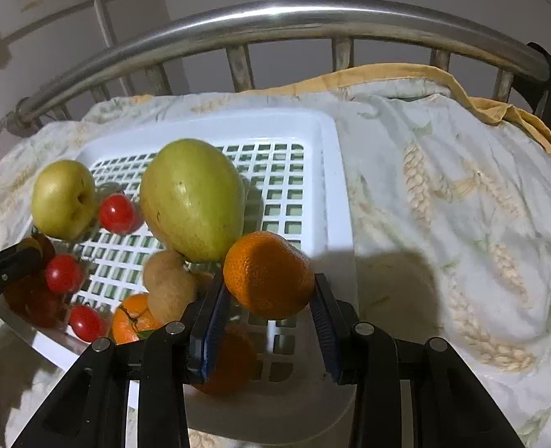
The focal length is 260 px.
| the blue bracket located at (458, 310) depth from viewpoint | Can't see any blue bracket. |
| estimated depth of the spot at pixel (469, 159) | 19.0 cm. |
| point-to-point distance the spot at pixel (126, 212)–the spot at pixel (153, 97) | 23.7 cm. |
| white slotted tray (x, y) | (331, 186) |
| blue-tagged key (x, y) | Not in this picture. |
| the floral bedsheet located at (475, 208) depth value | 16.4 cm. |
